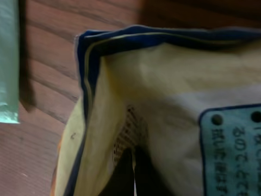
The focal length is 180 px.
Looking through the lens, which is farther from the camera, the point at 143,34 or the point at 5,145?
the point at 5,145

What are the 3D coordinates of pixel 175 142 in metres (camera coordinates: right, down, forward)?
(0.022, 0.022, 0.086)

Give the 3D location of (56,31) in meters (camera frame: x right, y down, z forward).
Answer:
(-0.037, -0.033, 0.087)

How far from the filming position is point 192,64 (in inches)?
2.94

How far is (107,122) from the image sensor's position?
83mm

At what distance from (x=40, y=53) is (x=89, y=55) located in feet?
0.103

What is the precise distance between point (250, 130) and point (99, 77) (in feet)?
0.230

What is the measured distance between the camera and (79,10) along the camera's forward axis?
80 millimetres

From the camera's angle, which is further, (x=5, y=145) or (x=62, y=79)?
(x=5, y=145)

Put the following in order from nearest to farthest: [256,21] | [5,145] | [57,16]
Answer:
1. [256,21]
2. [57,16]
3. [5,145]

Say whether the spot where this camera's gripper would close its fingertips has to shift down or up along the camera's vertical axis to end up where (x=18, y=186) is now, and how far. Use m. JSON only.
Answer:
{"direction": "down", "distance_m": 0.040}

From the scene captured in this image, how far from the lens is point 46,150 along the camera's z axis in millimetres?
120

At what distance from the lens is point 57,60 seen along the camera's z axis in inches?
3.63

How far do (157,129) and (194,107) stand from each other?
0.021 meters

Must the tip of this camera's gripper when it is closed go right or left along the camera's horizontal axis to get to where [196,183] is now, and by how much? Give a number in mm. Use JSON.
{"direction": "right", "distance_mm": 33}

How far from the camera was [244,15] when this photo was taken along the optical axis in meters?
0.064

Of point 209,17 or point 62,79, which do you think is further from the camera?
point 62,79

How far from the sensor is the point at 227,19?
0.215 ft

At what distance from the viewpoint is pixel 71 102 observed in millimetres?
99

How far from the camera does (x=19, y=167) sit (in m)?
0.136

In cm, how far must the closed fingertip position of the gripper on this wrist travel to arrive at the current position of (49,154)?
6.0

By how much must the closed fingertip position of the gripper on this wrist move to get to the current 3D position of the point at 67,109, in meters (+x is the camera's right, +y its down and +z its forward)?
(-0.035, -0.028, 0.007)

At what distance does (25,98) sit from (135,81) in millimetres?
73

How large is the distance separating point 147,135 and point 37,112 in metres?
0.071

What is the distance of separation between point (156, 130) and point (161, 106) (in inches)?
0.52

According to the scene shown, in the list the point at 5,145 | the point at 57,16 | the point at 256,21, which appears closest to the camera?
the point at 256,21

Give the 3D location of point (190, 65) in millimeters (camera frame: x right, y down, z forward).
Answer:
(25, -14, 75)
